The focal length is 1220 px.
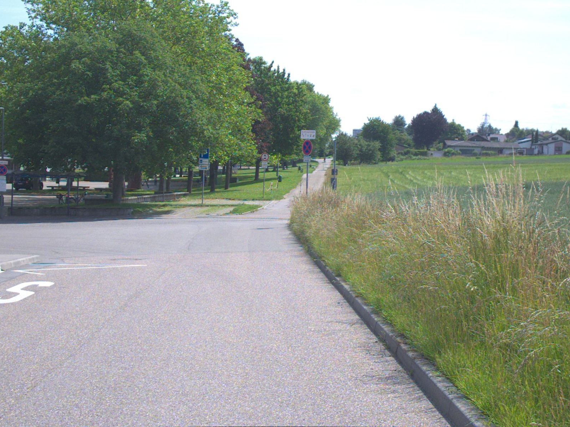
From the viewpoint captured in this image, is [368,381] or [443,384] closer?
[443,384]

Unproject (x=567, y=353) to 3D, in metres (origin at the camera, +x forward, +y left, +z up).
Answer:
(6.57, -1.51, -0.75)

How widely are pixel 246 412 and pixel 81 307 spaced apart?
7.64 meters

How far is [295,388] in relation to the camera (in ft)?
30.8

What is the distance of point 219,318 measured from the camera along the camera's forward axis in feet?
47.4

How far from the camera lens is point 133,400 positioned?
348 inches

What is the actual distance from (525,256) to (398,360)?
245 centimetres

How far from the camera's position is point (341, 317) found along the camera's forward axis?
1479cm

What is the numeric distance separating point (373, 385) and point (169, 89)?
187 feet

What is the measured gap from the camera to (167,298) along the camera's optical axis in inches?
663

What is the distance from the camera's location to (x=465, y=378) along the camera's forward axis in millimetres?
8522

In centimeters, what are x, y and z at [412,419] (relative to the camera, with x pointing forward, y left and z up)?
(815, -85, -136)

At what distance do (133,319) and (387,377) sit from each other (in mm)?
5031

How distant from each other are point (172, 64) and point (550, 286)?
203 ft

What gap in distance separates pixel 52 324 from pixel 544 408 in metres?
7.89

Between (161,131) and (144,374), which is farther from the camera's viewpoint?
(161,131)

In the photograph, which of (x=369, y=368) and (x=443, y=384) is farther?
(x=369, y=368)

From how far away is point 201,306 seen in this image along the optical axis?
625 inches

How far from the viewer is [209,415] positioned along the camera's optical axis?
27.1ft

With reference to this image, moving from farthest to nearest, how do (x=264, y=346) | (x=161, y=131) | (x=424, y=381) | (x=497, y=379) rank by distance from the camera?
(x=161, y=131) → (x=264, y=346) → (x=424, y=381) → (x=497, y=379)

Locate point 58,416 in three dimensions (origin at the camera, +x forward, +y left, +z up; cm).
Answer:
(814, 151, -135)

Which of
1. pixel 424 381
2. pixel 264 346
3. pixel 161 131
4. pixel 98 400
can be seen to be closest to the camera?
pixel 98 400

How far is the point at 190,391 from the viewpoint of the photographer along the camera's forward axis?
363 inches
